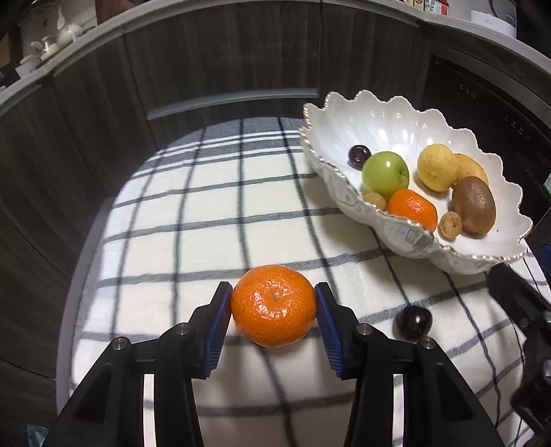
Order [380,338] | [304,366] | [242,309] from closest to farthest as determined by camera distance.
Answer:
[380,338] < [242,309] < [304,366]

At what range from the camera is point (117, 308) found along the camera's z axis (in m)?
0.14

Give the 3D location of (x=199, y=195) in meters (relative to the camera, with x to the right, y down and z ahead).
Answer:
(-0.084, -0.031, 0.232)

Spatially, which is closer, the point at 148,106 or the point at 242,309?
the point at 242,309

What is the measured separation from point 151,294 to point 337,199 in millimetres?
167

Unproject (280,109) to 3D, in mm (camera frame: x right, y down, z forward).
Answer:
(17, -387, 680)

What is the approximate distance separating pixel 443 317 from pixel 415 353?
0.393 feet

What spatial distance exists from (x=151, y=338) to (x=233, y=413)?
82mm

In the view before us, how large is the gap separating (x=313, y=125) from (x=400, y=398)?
10.19 inches

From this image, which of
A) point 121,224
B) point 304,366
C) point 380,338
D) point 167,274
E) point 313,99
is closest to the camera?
point 380,338

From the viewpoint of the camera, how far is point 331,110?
0.811ft

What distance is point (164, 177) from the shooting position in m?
0.26

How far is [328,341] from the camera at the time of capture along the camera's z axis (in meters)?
0.08

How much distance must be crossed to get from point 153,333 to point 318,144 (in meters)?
0.23

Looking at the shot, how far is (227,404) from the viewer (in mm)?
106

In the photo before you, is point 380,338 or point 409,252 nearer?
point 380,338

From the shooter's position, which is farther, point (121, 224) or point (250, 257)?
point (121, 224)

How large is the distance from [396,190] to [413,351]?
0.15 meters

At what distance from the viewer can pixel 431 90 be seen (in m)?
0.53

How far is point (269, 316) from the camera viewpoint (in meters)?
0.10

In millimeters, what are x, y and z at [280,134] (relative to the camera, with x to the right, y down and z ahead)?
(7, -134, 315)

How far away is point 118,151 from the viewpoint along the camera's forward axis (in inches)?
26.93

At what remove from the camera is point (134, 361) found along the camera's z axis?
0.06 meters
